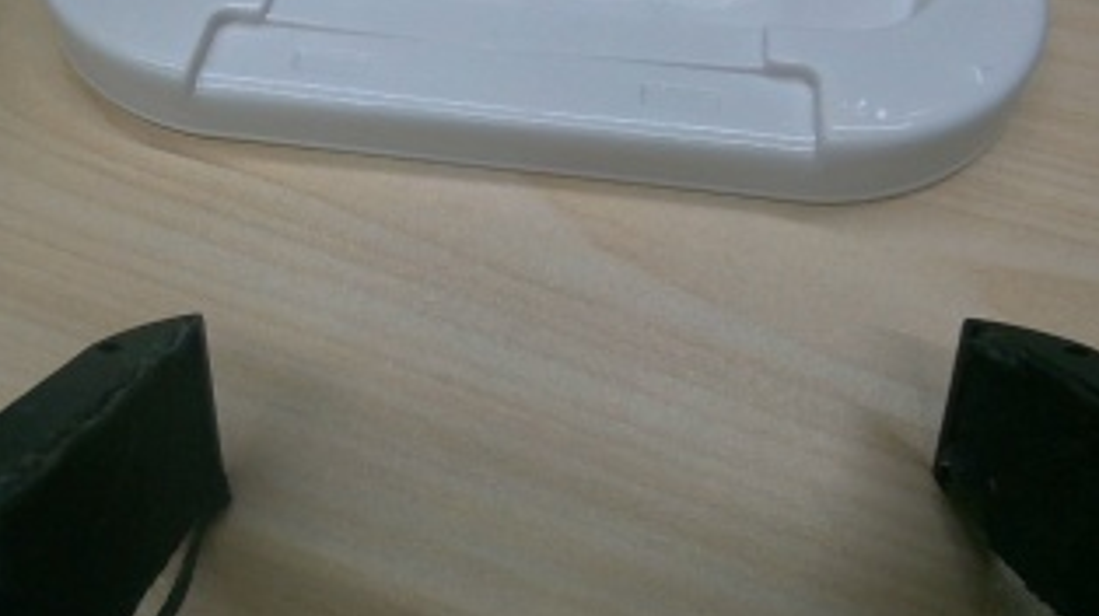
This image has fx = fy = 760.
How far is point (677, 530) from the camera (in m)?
0.094
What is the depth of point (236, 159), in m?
0.121
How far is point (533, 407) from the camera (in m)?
0.102
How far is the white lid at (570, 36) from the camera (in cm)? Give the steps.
Real size ≈ 15.1 cm
Edge pixels: (64, 36), (1041, 36)
Apparent size = 1041 - 64 = 977 px
Depth = focal length · real size / apparent size = 760 · 15.1 / 977 = 11.7 cm
